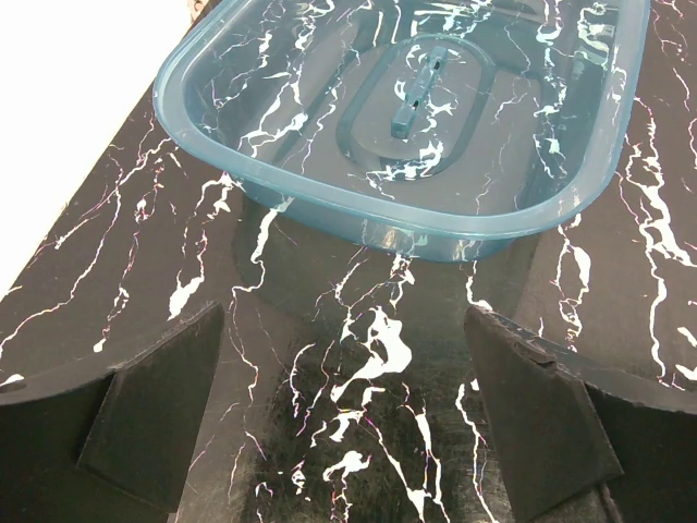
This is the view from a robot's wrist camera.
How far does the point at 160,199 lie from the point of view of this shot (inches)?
11.6 inches
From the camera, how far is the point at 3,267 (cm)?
27.2 centimetres
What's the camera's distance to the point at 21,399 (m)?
0.066 metres
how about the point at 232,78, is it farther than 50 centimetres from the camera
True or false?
false
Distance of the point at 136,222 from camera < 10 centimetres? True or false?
false
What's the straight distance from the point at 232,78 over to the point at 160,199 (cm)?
13.2 centimetres
